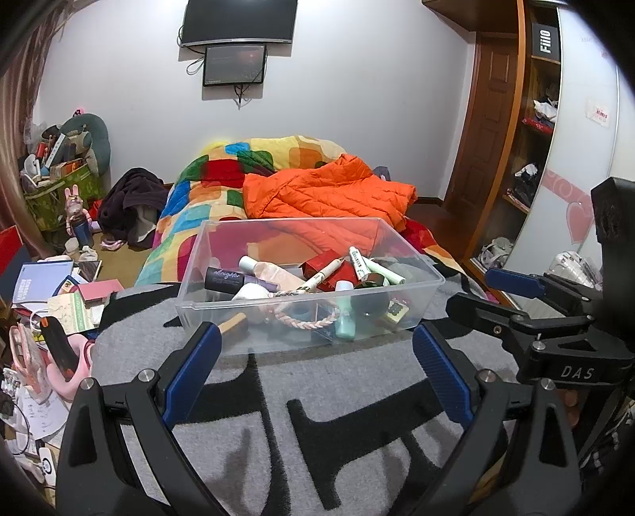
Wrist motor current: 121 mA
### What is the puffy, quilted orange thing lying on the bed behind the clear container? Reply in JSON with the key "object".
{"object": "puffer jacket"}

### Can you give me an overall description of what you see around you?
I'm in a lived-in bedroom, with my gripper in front of a clear plastic container of small items resting on a grey and black blanket. Colourful bedding is piled up behind it, and a cluttered surface with papers and small belongings is on the left. There are dark screens mounted on the pale wall and an open shelving unit on the right.

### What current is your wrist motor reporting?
My wrist motor current is 121 mA.

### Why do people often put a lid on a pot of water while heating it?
To make it boil faster.

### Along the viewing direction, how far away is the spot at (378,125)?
I'd say 1751 mm.

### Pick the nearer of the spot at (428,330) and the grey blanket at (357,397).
It looks like the spot at (428,330) is nearer.

